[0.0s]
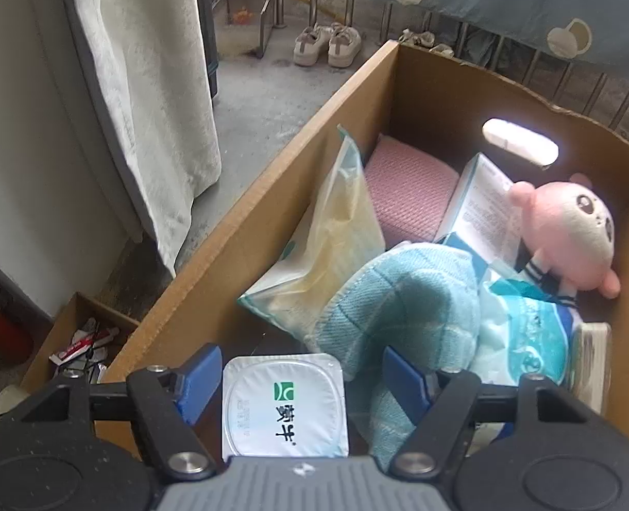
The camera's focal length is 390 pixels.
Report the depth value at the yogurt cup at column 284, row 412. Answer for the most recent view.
about 18.2 centimetres

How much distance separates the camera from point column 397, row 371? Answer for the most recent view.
about 11.8 centimetres

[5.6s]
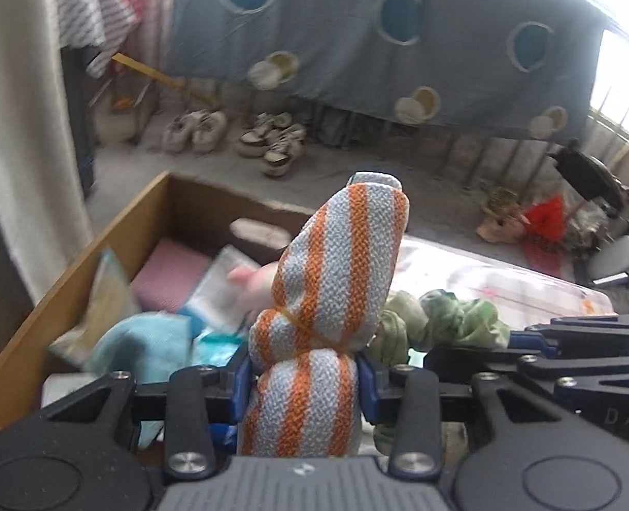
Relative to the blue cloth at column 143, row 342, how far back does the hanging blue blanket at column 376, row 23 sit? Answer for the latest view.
about 88.8 centimetres

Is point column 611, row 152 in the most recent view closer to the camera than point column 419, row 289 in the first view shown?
nope

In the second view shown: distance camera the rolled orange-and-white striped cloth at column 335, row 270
about 12.0 centimetres

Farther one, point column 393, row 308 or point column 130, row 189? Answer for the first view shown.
point column 130, row 189

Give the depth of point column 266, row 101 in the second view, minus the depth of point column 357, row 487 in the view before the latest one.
147.6 centimetres

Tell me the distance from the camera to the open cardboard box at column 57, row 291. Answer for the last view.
about 31.7 centimetres

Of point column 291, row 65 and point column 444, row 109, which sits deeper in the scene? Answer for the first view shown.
point column 291, row 65

